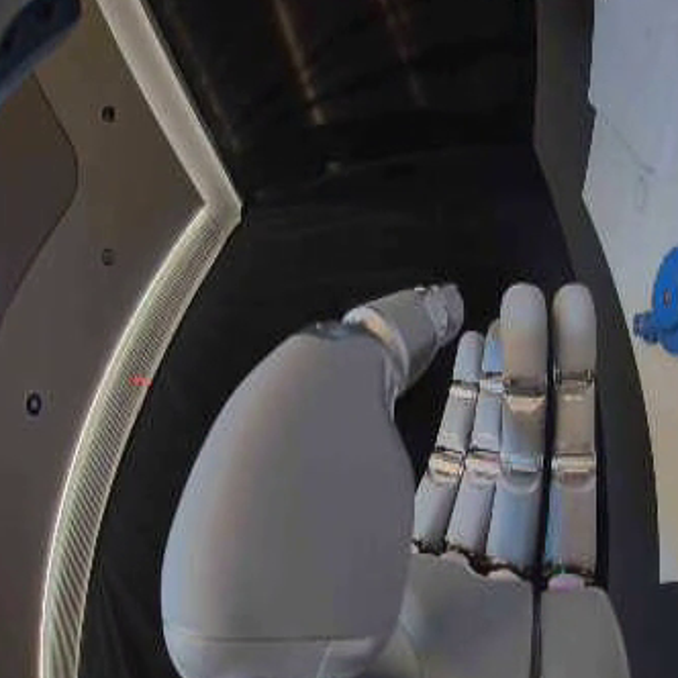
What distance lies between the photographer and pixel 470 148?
3.053 feet

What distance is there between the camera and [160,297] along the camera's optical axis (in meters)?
1.27

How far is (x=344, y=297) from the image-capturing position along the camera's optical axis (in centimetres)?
87.3

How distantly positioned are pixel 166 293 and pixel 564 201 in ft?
5.13

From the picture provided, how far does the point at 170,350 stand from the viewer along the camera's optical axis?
127.4 centimetres

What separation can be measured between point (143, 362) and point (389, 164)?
1.34 metres

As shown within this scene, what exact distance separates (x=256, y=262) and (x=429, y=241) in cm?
76.7

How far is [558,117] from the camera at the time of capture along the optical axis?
1.086ft

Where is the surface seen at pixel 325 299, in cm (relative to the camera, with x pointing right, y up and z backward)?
(-4.4, 10.4, -90.7)

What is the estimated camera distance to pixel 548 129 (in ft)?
1.30

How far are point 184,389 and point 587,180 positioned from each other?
4.271 ft

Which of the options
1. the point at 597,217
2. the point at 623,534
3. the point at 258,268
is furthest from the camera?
the point at 258,268

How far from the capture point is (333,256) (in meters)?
0.99

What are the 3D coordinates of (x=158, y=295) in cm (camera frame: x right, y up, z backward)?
(-91.4, 20.0, -126.8)

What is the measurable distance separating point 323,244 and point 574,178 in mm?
858

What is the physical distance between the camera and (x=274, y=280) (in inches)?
42.93

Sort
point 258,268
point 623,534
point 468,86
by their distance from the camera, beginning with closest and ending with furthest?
point 623,534 < point 468,86 < point 258,268

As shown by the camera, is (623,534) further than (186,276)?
No

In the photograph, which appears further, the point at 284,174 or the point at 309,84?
the point at 284,174

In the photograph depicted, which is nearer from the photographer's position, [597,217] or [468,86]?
[597,217]

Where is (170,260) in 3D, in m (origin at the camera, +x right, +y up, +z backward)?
(-0.869, 0.342, -1.305)

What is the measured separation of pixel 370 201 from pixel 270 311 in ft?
1.67

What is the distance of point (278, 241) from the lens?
121.9cm
